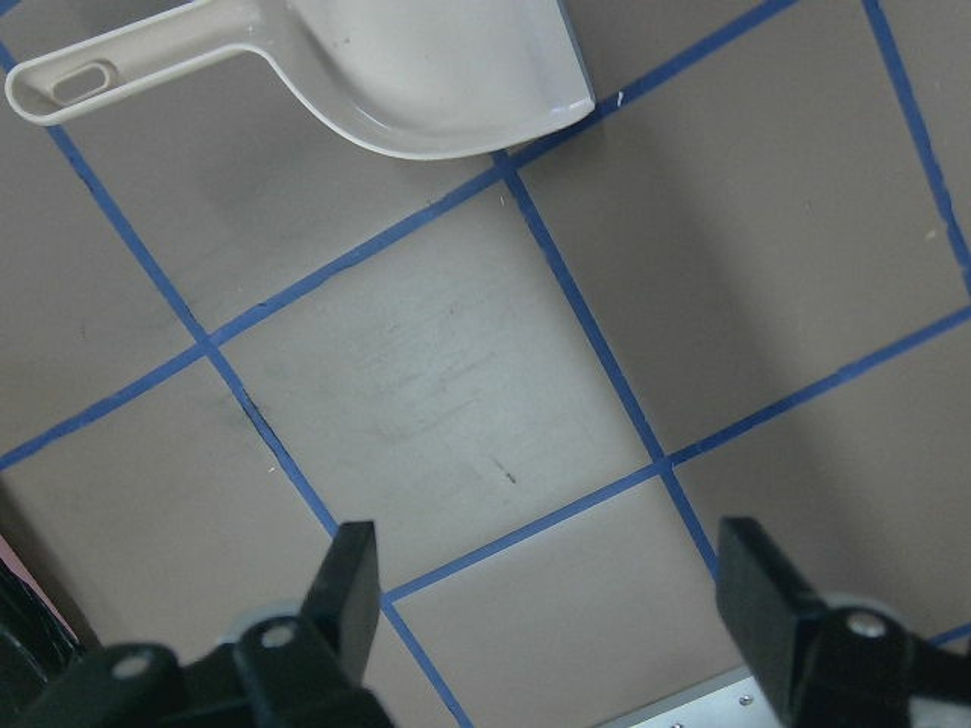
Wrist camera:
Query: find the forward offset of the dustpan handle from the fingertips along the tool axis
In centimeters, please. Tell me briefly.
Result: 24.5cm from the fingertips.
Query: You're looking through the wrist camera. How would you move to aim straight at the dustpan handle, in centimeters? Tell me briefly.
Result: 25.3cm left and 13.7cm up, then it's aligned.
